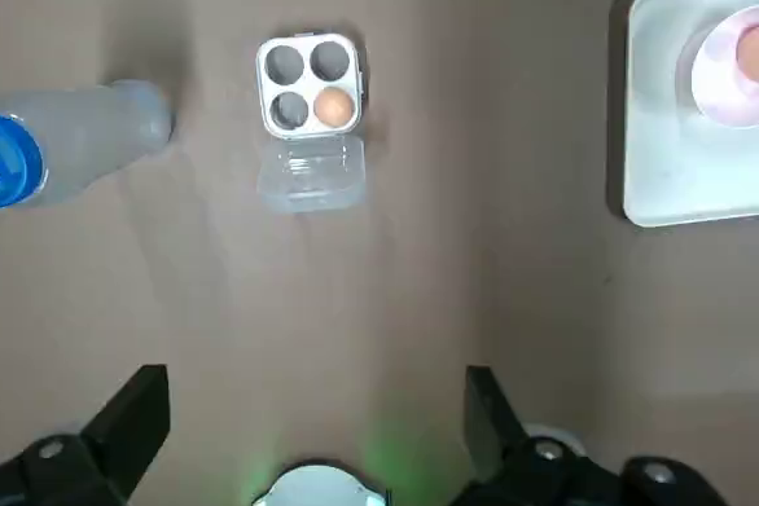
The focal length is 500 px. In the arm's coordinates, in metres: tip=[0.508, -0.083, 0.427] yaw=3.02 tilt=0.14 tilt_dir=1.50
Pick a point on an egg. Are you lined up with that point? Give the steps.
Egg: pixel (334, 109)
Where the gripper would land: (341, 169)
Offset right in the image: about -0.007 m
Offset up in the image: about 0.055 m
Image right, in the arm's axes = (cos(yaw), sin(yaw)) = (cos(3.02), sin(3.02)) = (-0.993, 0.121)
Image up, in the arm's axes = (-sin(yaw), cos(yaw)) = (-0.121, -0.993)
Move = offset right * image right + offset up * image up = -0.007 * (-0.993, 0.121) + 0.055 * (-0.121, -0.993) = (0.000, -0.055) m
New position = tip + move = (0.508, -0.083) + (0.000, -0.055) = (0.508, -0.138) m
Distance to move = sqrt(0.000^2 + (-0.055)^2) = 0.055 m
Lined up (within 0.02 m)? 0.055 >= 0.02, so no
